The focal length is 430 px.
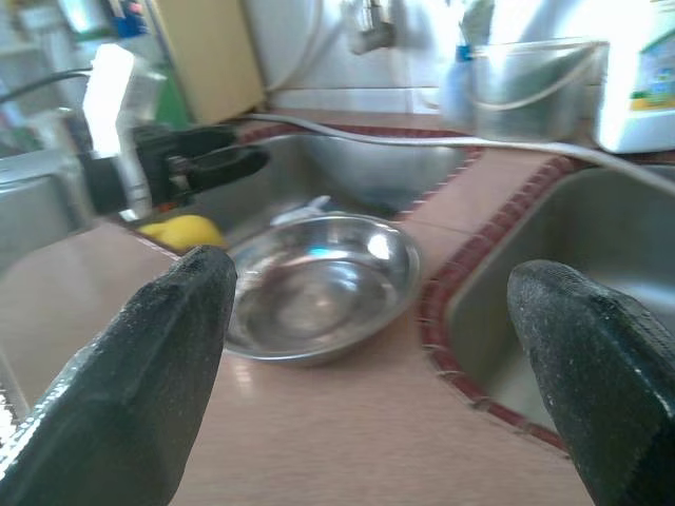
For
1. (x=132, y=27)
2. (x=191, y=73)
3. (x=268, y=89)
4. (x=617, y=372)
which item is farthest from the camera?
(x=268, y=89)

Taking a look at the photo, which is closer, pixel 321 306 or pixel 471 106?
pixel 321 306

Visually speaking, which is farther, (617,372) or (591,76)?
(591,76)

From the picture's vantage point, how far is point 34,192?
0.866 ft

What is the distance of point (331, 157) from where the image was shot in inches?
25.98

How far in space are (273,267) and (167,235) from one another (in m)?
0.307

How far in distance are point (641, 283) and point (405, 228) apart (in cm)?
26.2

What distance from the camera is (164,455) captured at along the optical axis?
6.5 cm

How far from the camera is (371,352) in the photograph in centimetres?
23.9

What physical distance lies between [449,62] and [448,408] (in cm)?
41.5

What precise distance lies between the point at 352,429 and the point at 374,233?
141 mm

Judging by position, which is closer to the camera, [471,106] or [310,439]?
[310,439]

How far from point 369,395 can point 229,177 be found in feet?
0.729

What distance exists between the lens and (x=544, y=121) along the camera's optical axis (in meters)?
0.406

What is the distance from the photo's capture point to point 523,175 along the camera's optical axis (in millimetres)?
388

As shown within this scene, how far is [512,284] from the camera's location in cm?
9.8

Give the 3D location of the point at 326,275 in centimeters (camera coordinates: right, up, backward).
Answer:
(-0.9, -2.1, -31.0)

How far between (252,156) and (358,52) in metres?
0.281

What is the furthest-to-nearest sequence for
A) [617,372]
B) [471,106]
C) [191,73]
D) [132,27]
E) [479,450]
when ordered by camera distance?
[191,73]
[132,27]
[471,106]
[479,450]
[617,372]

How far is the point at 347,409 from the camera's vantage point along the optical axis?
0.690 feet

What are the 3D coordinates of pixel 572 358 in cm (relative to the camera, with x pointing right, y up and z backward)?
(4.2, -2.0, -7.5)

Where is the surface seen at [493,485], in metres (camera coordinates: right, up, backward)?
(0.061, -0.094, -0.167)

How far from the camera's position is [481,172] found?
0.413 meters
